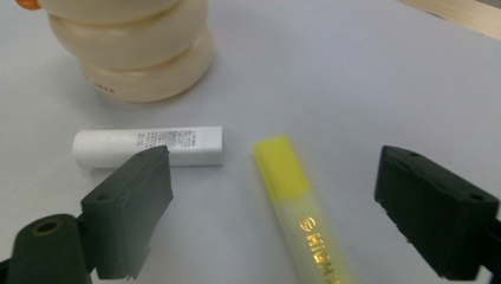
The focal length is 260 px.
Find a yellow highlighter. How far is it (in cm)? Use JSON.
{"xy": [299, 207], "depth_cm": 14.8}
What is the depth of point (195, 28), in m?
0.17
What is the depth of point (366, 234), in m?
0.14
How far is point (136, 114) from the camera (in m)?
0.19
